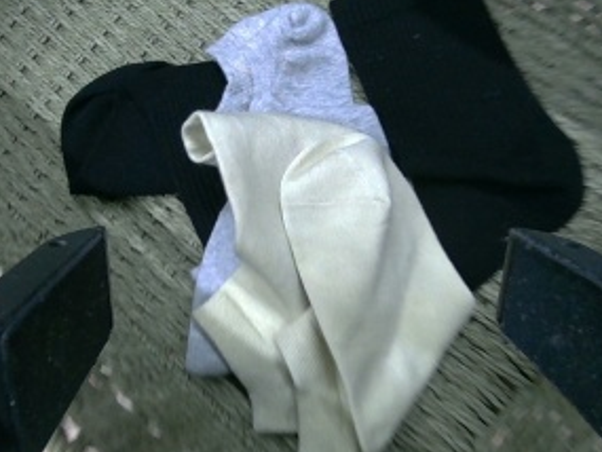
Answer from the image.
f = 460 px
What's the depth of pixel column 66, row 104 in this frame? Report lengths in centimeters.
24.8cm.
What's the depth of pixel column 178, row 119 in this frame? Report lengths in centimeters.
22.9cm.
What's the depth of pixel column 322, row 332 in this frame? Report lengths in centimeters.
17.4cm.
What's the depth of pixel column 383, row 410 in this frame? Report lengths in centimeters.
18.7cm.
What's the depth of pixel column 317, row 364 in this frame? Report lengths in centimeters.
19.0cm.
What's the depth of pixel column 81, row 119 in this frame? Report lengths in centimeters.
23.5cm.
